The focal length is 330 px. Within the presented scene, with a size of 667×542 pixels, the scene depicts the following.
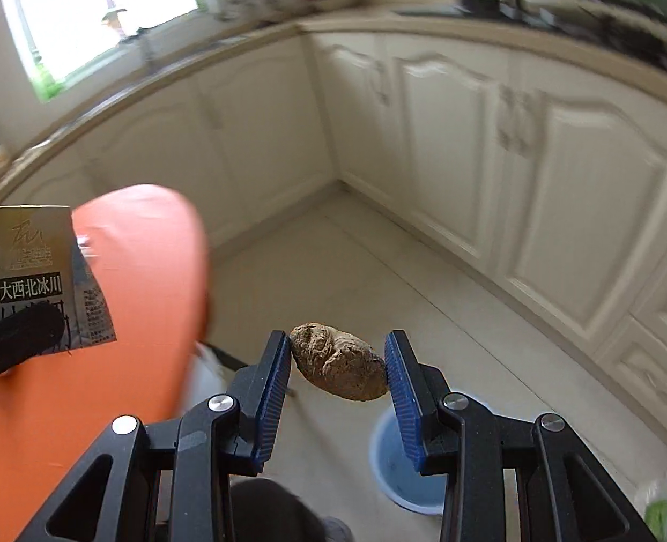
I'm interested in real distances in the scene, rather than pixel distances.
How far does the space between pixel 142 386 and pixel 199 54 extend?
1.105 meters

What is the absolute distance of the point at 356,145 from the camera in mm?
1137

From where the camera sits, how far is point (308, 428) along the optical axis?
0.841 m

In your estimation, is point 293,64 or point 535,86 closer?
point 535,86

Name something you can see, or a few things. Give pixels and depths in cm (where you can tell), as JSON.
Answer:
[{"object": "tiled floor", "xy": [342, 272], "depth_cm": 117.4}, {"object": "bucket", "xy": [396, 465]}, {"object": "orange tabletop", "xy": [90, 385], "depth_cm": 20.5}]

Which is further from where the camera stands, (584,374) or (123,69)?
(123,69)

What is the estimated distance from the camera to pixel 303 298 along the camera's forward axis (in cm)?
113.3

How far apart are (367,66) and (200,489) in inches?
39.07

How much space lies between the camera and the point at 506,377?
80.5cm

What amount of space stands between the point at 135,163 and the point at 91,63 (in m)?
0.758

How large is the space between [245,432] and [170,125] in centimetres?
107.8

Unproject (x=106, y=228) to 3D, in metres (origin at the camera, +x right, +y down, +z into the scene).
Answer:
(-0.303, -0.054, 0.366)

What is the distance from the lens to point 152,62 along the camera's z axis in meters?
1.033

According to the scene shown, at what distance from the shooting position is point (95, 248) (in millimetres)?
340

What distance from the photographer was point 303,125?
45.82 inches

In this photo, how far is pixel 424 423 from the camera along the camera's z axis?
0.243 feet

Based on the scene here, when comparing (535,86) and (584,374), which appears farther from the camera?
(584,374)

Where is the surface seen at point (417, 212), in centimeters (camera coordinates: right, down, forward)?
(28.1, -19.4, 107.5)
